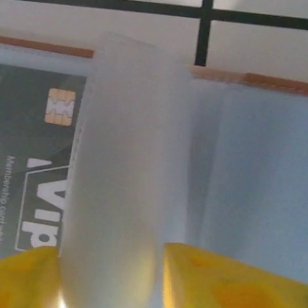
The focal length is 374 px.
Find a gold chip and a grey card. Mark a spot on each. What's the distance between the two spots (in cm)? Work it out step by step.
Gold chip: pixel (61, 106), depth: about 11.8 cm
Grey card: pixel (12, 171), depth: about 11.9 cm
Offset across the image: about 2.6 cm
Depth offset = 11.9 - 11.8 = 0.1 cm
Straight-line distance = sqrt(offset across the image^2 + depth offset^2) = sqrt(2.6^2 + 0.1^2) = 2.6 cm
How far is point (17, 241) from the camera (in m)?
0.119
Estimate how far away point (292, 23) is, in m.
0.124
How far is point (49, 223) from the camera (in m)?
0.118
